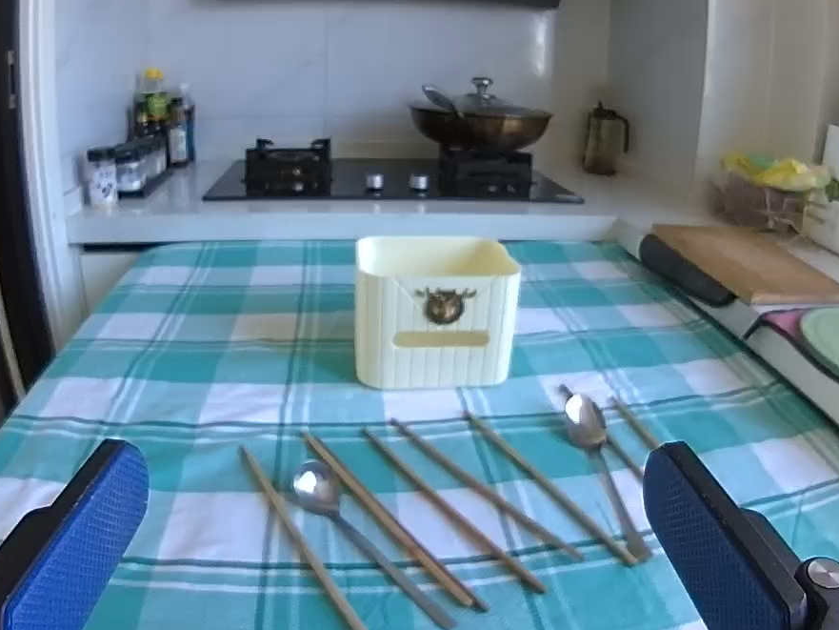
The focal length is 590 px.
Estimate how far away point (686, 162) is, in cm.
115.3
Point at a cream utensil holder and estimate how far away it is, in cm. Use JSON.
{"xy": [438, 303], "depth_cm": 55.9}
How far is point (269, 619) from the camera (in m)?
0.322
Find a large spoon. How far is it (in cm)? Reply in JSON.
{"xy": [316, 492], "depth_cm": 42.3}
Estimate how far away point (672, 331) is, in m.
0.726
